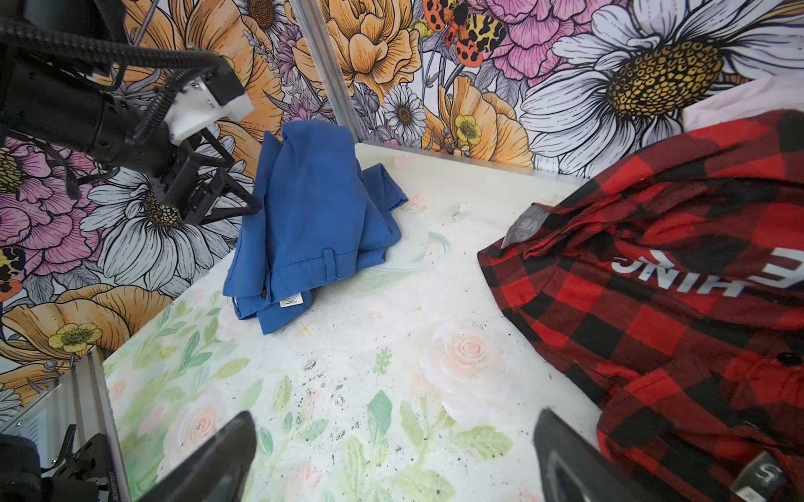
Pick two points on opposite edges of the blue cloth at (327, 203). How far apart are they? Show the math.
Actual span ≈ 28.3 cm
Endpoints: (297, 316), (347, 130)
Span in the image = sqrt((347 - 297)^2 + (316 - 130)^2) = 193 px
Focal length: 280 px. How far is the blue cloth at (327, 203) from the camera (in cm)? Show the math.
Distance = focal length * actual span / span in the image = 280 * 28.3 / 193 = 41.1 cm
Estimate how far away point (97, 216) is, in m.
0.49
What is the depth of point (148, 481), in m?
0.35
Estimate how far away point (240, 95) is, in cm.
29.6
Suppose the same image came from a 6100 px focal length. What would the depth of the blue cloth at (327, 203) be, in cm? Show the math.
Distance = focal length * actual span / span in the image = 6100 * 28.3 / 193 = 894.5 cm
